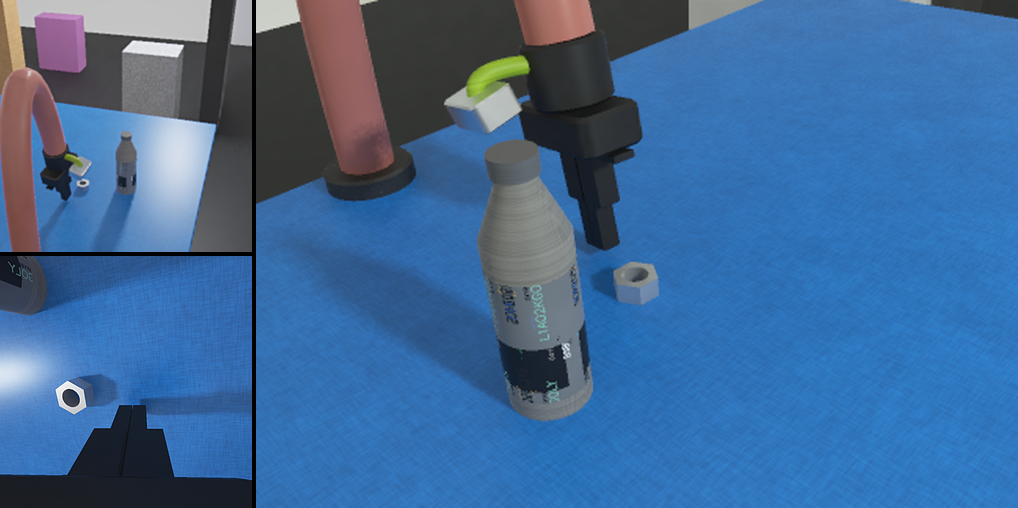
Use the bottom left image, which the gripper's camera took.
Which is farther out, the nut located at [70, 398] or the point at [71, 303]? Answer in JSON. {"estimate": "nut located at [70, 398]"}
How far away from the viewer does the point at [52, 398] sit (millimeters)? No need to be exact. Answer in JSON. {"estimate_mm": 176}
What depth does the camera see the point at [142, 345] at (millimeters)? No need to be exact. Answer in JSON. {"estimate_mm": 128}
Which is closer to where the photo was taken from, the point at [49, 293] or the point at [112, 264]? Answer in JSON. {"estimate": "point at [112, 264]"}
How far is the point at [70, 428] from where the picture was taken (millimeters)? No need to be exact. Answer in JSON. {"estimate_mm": 182}
